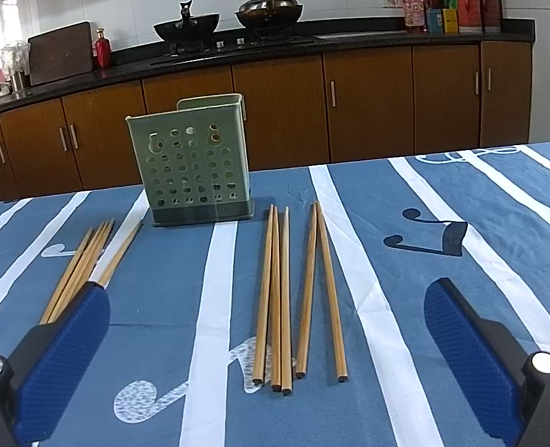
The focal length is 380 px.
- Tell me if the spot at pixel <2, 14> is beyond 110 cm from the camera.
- yes
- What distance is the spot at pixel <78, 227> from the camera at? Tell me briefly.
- The spot at pixel <78, 227> is at a depth of 47 cm.
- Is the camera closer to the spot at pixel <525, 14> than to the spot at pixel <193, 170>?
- no
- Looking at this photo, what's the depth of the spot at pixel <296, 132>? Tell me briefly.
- The depth of the spot at pixel <296, 132> is 156 cm.
